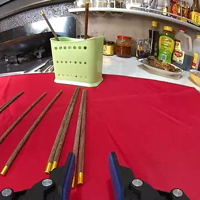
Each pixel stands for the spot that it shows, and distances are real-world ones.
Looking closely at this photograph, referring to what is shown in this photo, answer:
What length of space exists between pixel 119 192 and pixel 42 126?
19.9cm

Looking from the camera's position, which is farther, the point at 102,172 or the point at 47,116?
the point at 47,116

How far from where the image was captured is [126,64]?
2.123ft

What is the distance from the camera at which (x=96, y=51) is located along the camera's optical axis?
34.2 cm

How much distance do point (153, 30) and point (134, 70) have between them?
1.261 ft

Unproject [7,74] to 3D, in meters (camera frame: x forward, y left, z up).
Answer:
(0.515, 0.414, 0.136)

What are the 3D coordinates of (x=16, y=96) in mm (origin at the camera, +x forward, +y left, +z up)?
(324, 224, 18)

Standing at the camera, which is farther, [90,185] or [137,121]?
[137,121]

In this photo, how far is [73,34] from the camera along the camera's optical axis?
811mm

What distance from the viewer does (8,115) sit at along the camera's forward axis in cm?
25.3

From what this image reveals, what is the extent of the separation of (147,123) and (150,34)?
0.69 metres

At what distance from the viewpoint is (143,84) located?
0.41 metres

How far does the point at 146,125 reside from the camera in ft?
0.79

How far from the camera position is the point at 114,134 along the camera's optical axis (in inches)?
8.50

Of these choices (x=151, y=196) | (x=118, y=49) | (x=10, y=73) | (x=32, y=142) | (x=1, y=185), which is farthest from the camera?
(x=118, y=49)

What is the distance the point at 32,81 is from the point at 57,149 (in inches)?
12.64

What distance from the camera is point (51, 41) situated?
34.3 centimetres

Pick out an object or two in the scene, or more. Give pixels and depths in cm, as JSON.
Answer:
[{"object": "green holder", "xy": [77, 62], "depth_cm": 35.4}, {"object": "red cloth", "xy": [155, 131], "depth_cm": 22.7}]
